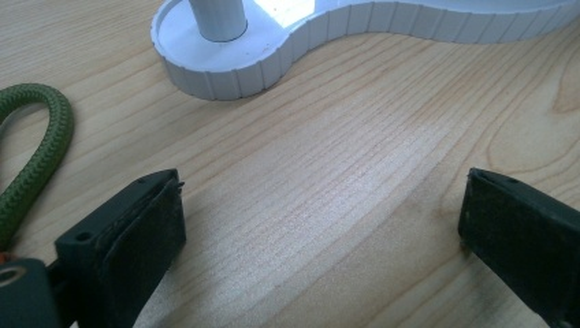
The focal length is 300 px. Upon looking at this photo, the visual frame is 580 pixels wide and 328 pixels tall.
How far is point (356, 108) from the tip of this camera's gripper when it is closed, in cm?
3.5

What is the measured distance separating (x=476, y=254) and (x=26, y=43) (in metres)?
0.202

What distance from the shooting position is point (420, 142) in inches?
4.39

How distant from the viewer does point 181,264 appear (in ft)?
0.305

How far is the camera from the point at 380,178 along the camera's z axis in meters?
0.105

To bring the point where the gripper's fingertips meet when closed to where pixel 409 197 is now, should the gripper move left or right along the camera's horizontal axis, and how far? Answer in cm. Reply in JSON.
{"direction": "right", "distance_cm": 3.1}

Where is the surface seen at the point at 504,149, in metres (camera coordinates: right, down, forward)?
(0.080, -0.005, 0.110)

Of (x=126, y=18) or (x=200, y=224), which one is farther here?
(x=126, y=18)

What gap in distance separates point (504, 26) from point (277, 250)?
0.443 ft

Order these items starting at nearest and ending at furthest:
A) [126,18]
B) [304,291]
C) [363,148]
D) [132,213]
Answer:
[132,213] → [304,291] → [363,148] → [126,18]

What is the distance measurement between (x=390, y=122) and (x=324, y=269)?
6.2 centimetres

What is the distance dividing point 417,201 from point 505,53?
3.44 inches

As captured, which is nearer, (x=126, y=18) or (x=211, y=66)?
(x=211, y=66)

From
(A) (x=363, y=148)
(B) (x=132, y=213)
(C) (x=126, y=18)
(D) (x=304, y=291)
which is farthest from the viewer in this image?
(C) (x=126, y=18)

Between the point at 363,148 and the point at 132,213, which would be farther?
the point at 363,148

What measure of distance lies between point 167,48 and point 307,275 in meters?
0.100

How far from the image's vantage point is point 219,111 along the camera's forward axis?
11.9 cm

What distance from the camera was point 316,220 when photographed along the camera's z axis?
3.88 inches

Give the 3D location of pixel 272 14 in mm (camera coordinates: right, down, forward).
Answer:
(-7, -63, 124)

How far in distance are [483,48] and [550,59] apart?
2.8 cm

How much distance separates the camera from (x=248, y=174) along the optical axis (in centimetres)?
10.7

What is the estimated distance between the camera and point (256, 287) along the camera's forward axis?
0.090 metres

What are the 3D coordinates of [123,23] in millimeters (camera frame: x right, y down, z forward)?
(-81, -69, 144)

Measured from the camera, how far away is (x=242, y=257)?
0.307 feet

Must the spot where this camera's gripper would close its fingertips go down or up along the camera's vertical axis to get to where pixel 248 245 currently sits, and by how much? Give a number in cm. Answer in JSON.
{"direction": "down", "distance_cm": 1.9}

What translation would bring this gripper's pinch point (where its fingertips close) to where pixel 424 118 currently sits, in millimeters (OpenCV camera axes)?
(43, -26, 3)

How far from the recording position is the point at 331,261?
0.093 m
